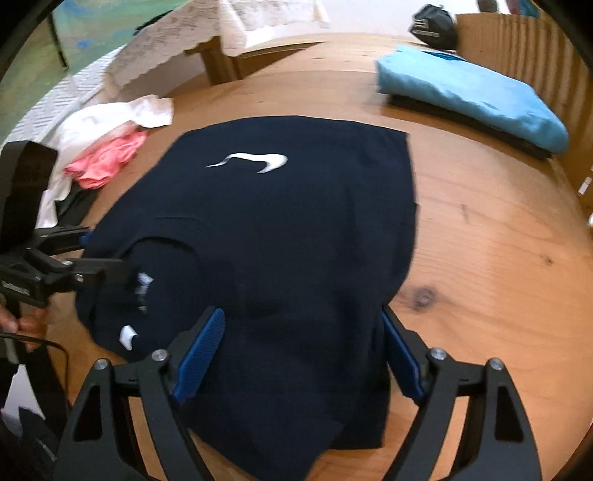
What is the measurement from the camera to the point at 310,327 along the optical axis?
102mm

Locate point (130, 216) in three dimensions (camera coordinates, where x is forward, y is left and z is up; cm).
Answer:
(17.4, 15.6, 3.1)

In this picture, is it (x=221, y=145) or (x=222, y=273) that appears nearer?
(x=222, y=273)

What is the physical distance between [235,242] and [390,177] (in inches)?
4.49

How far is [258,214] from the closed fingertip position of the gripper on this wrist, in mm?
64

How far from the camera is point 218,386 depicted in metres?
0.09

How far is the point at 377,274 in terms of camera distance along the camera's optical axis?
0.361 feet

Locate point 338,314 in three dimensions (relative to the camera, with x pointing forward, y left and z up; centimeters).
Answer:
(10.3, -2.0, -3.1)

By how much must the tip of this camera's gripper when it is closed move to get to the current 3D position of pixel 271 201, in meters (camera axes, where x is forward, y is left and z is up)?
(0.015, 0.017, 0.067)

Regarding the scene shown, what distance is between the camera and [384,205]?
0.13 metres

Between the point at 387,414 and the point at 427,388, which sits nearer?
the point at 427,388

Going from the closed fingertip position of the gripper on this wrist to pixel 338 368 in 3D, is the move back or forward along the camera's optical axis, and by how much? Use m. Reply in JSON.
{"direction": "back", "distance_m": 0.039}

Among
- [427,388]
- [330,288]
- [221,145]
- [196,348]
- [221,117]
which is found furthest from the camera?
[221,117]

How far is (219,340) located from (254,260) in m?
0.05

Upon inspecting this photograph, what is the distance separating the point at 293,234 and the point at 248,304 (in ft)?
0.15

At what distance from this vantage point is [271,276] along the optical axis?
11.7 centimetres

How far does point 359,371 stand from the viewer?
8.8 cm

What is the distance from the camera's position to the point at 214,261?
0.415 ft

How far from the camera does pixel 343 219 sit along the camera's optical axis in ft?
0.42

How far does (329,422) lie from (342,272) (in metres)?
0.07

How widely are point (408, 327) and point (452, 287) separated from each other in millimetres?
37

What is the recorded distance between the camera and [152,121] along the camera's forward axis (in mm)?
355

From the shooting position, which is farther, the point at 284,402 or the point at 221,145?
the point at 221,145

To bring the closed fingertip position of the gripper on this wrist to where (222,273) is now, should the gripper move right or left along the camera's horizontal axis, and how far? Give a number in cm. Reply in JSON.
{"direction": "left", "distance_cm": 4.1}

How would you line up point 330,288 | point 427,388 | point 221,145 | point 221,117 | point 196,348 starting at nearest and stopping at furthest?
1. point 427,388
2. point 196,348
3. point 330,288
4. point 221,145
5. point 221,117

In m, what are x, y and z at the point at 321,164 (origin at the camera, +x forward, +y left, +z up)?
(0.159, -0.020, 0.062)

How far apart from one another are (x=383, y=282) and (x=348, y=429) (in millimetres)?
74
